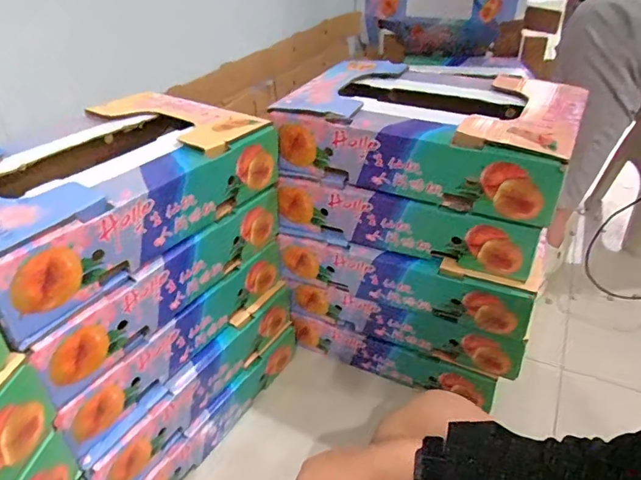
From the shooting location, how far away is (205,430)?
2.389 feet

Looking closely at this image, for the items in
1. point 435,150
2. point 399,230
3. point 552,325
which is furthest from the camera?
point 552,325

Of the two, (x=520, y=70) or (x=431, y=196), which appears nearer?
(x=431, y=196)

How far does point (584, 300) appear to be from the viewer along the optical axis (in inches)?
40.33

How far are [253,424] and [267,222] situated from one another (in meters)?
0.336

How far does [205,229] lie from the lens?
634 millimetres

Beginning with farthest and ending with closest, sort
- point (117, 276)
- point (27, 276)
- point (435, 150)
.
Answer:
point (435, 150) → point (117, 276) → point (27, 276)

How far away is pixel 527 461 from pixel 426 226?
1.039ft

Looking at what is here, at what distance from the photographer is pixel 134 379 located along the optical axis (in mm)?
600

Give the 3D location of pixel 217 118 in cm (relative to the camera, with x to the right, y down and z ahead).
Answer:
(-14.3, -17.0, 67.6)

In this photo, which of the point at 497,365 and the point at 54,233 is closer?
the point at 54,233

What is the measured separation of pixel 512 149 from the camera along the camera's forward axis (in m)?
0.556

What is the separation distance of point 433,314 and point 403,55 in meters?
1.358

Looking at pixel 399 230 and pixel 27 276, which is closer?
pixel 27 276

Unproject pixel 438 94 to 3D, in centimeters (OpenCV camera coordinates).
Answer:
(17.8, -22.0, 73.3)

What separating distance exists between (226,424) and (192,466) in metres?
0.076

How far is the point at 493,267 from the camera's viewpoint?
2.159 ft

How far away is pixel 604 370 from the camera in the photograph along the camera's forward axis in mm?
881

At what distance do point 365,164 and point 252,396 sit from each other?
17.65 inches

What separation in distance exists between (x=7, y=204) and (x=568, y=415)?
2.962 feet

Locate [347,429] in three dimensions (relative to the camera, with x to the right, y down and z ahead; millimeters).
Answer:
(44, 311, 794)

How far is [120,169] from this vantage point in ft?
1.995

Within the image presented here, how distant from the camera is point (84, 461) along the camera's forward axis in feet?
1.847
